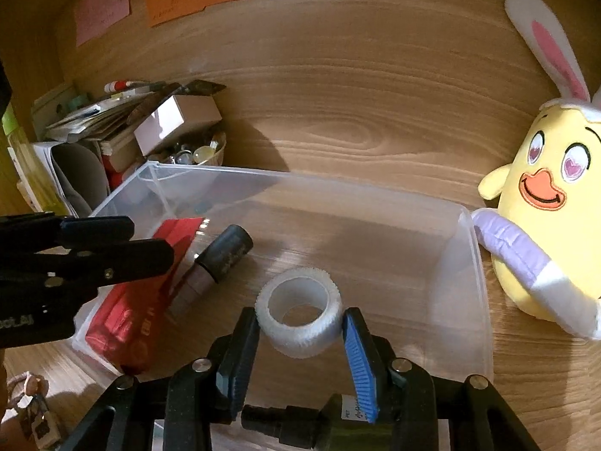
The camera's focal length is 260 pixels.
Q: Sorting by position in the frame with the highest in the image listed first, which of the white tape roll or the dark bottle near (345, 442) comes first?
(a) the white tape roll (b) the dark bottle
A: a
Q: If the gripper ignored the item closer to the image's bottom edge, which of the white tape roll or the dark bottle near (345, 442) would it pick?
(a) the dark bottle (b) the white tape roll
A: b
